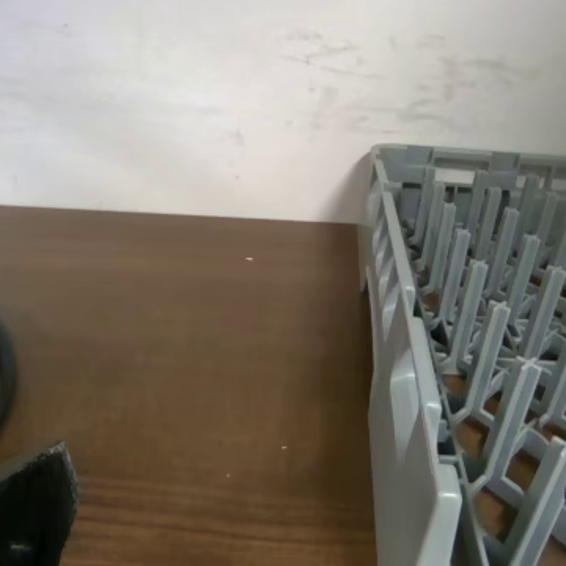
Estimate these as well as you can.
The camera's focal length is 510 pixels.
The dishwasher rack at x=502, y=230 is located 0.44 m from the end effector's fingertips.
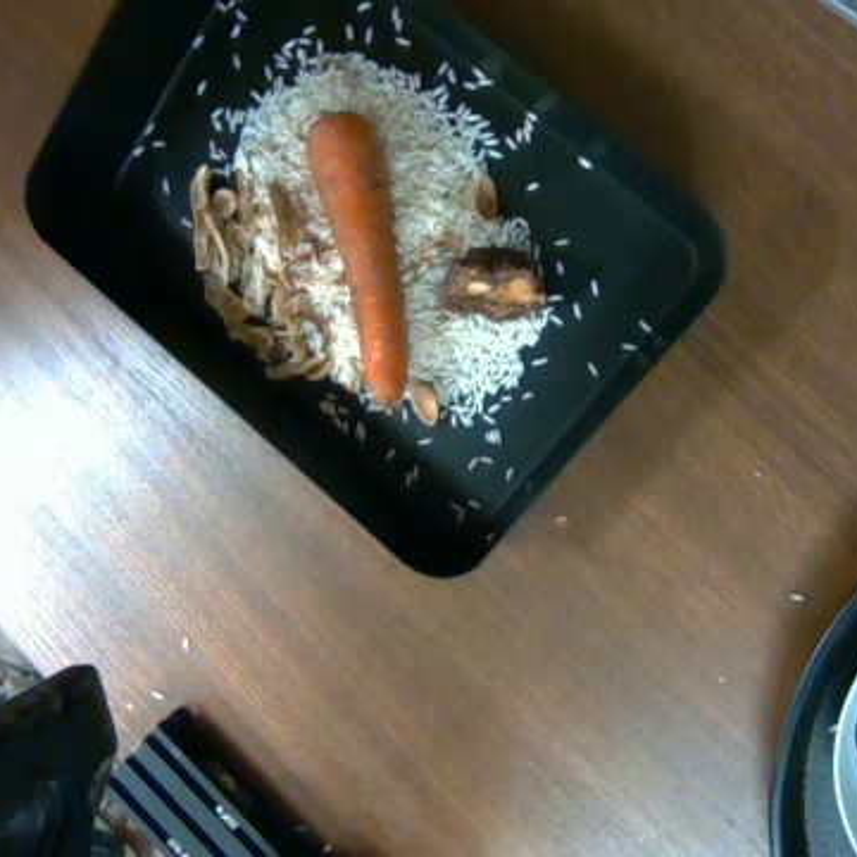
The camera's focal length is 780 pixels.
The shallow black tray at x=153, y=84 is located 0.37 m from the end effector's fingertips.
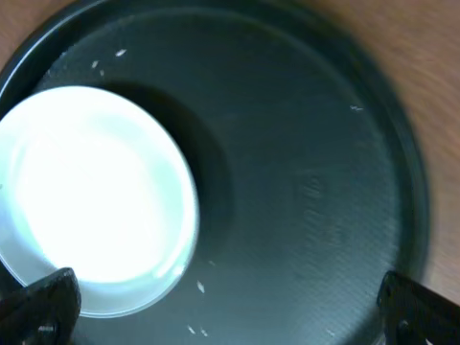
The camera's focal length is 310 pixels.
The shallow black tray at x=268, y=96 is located 0.17 m from the end effector's fingertips.
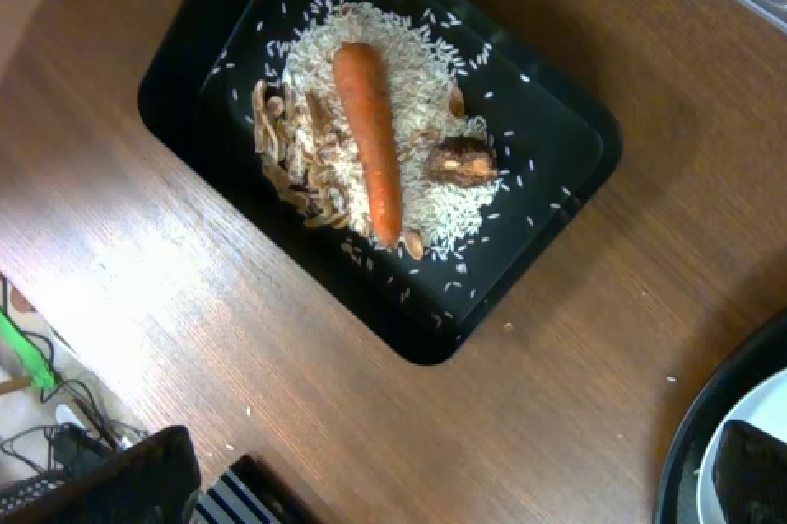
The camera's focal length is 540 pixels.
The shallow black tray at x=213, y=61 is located 0.37 m from the end effector's fingertips.
